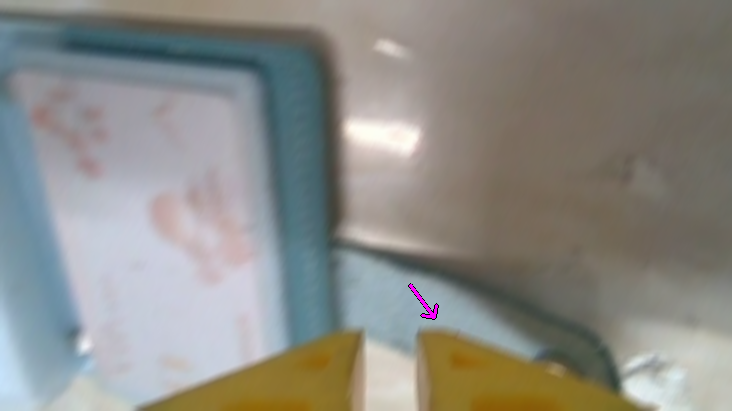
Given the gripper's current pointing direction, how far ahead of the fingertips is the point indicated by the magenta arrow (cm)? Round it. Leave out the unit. 2
